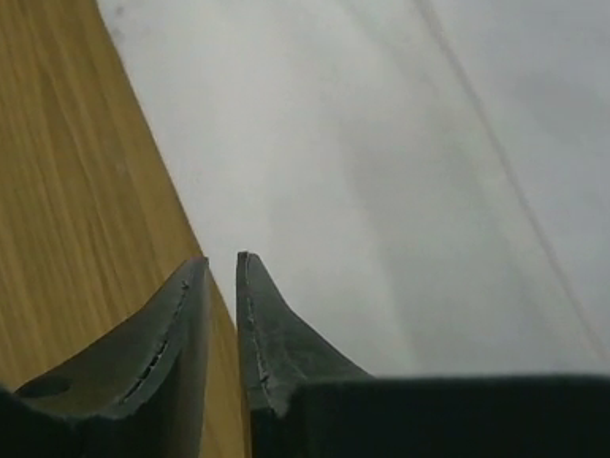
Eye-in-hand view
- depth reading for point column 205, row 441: 25 centimeters
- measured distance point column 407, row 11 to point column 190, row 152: 9 centimeters
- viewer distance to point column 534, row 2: 18 centimeters
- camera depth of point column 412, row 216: 20 centimeters
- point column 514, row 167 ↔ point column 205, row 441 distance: 16 centimeters
